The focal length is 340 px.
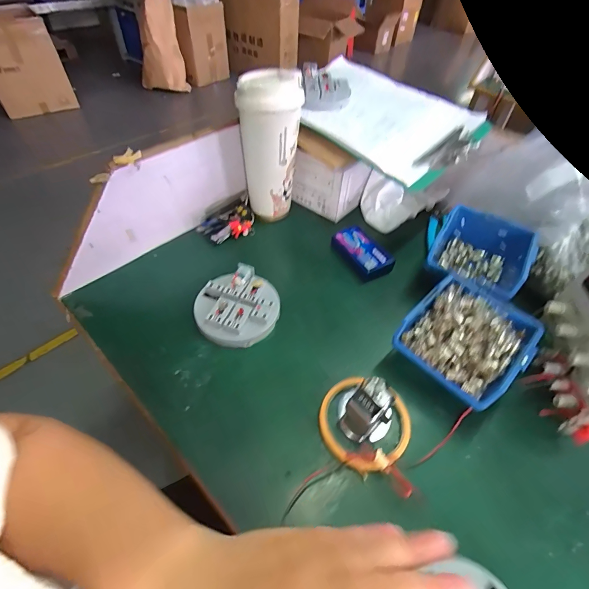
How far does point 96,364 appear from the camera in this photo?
46.21 inches

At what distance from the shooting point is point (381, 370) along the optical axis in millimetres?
390

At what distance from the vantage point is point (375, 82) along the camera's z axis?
56.3 centimetres

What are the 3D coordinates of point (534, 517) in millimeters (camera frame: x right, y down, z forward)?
(215, 199, 303)

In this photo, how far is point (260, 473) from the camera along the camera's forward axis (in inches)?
12.44

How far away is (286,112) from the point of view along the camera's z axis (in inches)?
16.89

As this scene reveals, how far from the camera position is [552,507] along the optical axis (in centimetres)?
30.7

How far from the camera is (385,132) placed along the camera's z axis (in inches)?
19.22

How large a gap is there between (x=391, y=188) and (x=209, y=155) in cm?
28.1

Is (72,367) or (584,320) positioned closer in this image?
(584,320)

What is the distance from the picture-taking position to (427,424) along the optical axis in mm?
359

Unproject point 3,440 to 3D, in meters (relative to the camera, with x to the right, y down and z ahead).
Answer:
(-0.221, 0.110, 0.256)

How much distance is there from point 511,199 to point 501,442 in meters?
0.35

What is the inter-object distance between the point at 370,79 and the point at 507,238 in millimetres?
342

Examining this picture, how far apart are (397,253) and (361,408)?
287 mm

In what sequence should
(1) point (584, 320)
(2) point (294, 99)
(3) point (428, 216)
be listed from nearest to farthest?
1. (1) point (584, 320)
2. (2) point (294, 99)
3. (3) point (428, 216)

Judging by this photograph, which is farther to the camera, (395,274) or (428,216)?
(428,216)

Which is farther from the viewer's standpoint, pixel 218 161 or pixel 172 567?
pixel 218 161

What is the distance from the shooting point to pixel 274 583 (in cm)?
18.4

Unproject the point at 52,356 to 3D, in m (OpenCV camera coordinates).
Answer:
(-0.875, 0.223, 1.219)

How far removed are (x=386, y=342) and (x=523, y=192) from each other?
1.010 ft

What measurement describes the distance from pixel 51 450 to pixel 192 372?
0.14 m

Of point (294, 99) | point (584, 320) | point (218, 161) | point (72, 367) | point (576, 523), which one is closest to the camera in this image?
point (576, 523)
